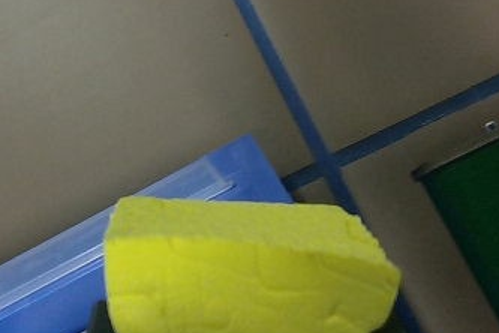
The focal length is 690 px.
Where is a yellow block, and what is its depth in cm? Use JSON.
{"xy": [248, 306], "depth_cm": 13.5}
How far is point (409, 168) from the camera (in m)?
0.41
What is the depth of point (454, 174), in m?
0.34
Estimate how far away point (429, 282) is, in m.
0.39
